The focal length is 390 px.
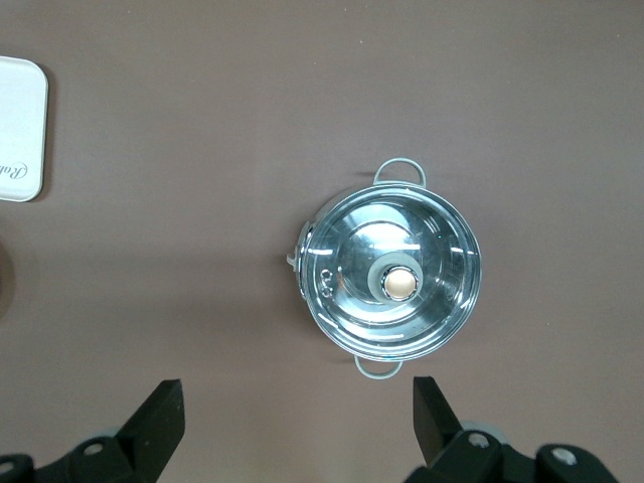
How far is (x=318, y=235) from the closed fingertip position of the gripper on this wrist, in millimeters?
377

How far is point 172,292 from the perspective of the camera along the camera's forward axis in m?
0.650

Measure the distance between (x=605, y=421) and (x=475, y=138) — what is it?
0.554m

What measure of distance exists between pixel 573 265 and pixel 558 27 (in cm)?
38.7

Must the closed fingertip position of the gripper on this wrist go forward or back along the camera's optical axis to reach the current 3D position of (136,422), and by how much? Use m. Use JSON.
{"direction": "back", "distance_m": 0.046}

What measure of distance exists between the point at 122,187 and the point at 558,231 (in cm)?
72.7

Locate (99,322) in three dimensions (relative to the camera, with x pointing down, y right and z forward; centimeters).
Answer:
(13.4, -38.1, 65.3)

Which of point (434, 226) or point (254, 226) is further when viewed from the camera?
point (254, 226)

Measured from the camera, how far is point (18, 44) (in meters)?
0.603

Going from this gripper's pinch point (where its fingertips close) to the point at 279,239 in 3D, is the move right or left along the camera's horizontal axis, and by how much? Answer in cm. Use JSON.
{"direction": "left", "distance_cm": 6.4}

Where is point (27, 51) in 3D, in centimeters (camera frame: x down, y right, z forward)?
(-29.9, -46.4, 60.4)

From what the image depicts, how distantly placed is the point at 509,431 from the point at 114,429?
69.7cm

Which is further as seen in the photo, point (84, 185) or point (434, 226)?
point (84, 185)

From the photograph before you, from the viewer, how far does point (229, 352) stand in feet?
2.174

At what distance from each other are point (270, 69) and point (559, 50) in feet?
1.526

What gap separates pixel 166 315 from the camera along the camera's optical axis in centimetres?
65.4

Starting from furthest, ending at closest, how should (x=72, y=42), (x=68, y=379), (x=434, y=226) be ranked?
(x=68, y=379), (x=72, y=42), (x=434, y=226)

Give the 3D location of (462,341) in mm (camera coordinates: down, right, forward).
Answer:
(170, 237, 668)

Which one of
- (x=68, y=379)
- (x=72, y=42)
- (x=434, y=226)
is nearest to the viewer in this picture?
(x=434, y=226)

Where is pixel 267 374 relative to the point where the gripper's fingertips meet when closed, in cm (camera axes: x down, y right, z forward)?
(16.7, -8.8, 50.4)

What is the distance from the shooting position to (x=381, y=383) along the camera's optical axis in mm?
674

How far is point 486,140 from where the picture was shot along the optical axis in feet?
2.074

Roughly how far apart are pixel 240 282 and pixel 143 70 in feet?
1.216

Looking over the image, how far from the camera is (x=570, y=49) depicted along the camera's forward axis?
61.9cm

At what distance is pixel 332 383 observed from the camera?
0.672m

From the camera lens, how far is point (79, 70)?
609 mm
